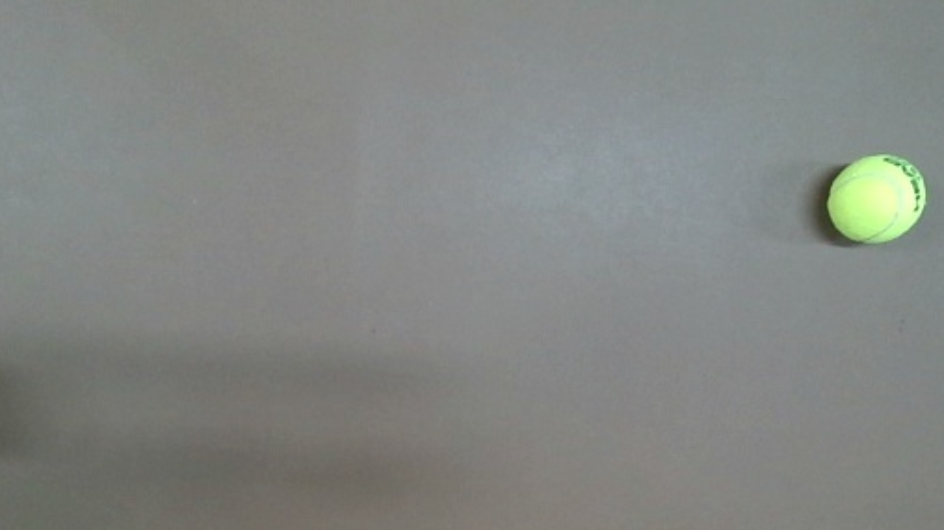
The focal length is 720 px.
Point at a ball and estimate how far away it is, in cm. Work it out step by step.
Pixel: (878, 194)
Edges: (877, 157), (877, 242)
Apparent size = 242 − 157 = 85 px
Actual size ≈ 6.4 cm
Depth = focal length × actual size / apparent size = 720 × 6.4 / 85 = 54.2 cm
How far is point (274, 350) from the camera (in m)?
0.62
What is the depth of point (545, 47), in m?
0.57
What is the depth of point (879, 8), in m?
0.56
